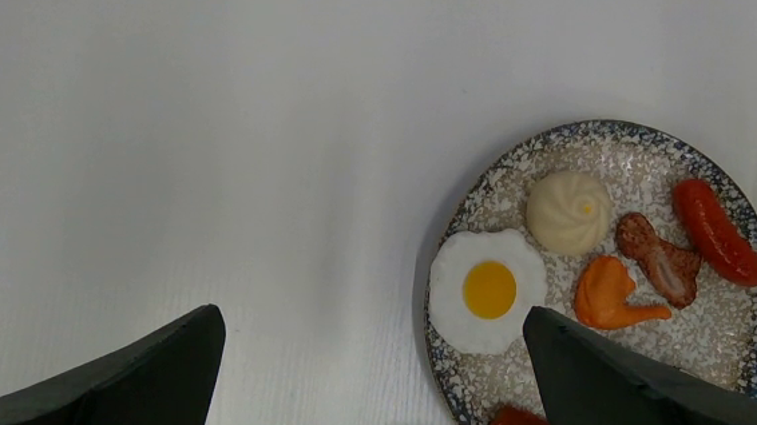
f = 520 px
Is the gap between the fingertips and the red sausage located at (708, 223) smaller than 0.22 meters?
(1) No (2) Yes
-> (1)
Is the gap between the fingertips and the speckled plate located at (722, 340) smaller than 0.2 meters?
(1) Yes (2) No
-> (2)
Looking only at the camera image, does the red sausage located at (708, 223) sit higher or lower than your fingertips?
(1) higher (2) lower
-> (1)
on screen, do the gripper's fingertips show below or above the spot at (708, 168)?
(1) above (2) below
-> (2)
